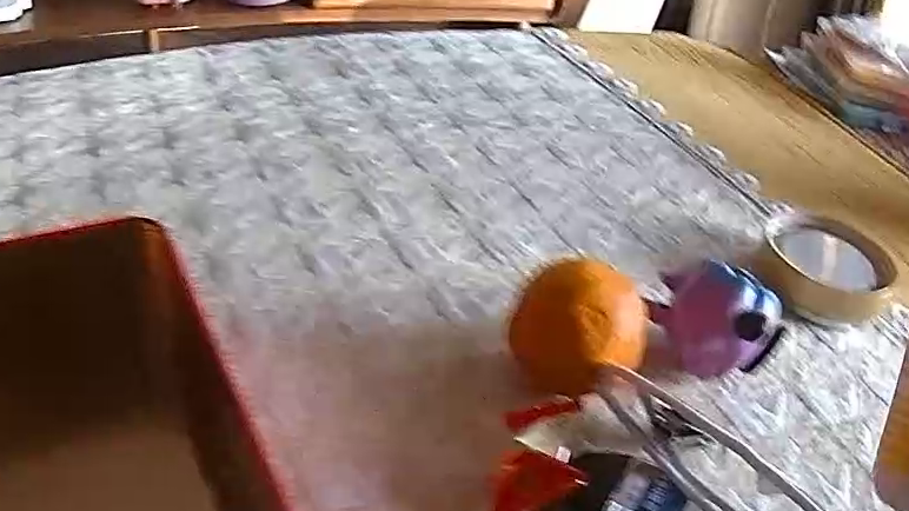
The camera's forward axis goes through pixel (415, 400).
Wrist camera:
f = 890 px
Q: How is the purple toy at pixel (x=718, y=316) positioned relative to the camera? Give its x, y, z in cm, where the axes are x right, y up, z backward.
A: [12.3, 2.5, -32.7]
